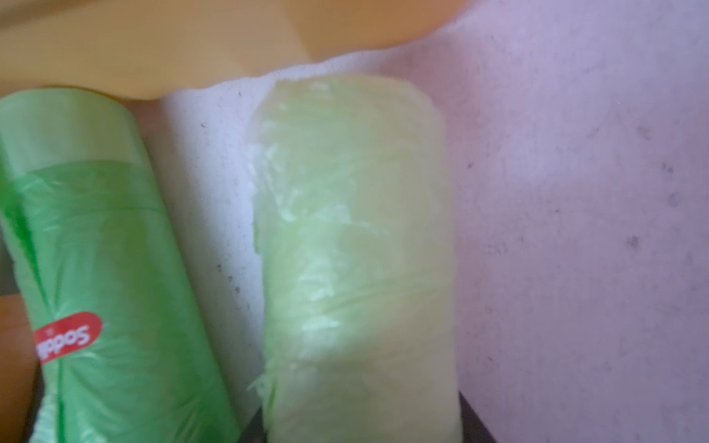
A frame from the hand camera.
Along the camera's viewing axis, the pale green roll located at [356, 281] is 6 cm out.
Along the camera's viewing axis, the storage box located at [222, 10] is 7 cm out.
Along the camera's viewing axis, the spot at pixel [566, 259] is 9 cm out.
Along the camera's viewing axis, the spot at pixel [510, 42] is 10 cm out.
Along the camera's viewing axis, the spot at pixel [590, 361] is 9 cm out.
Along the camera's viewing axis, the spot at pixel [637, 129] is 9 cm out.
